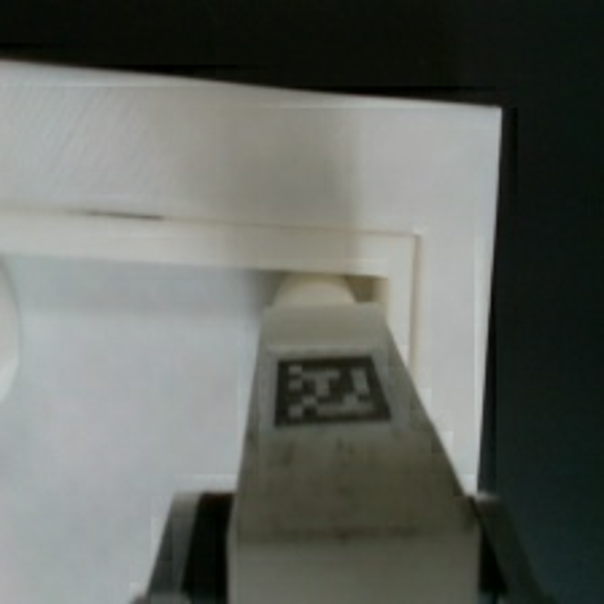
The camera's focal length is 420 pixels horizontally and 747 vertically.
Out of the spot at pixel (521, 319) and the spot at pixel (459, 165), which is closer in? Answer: The spot at pixel (459, 165).
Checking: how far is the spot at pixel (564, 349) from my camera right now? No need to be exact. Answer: 15 cm.
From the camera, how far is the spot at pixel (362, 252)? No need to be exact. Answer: 12 cm.
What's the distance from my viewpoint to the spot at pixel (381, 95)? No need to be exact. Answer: 14 cm.
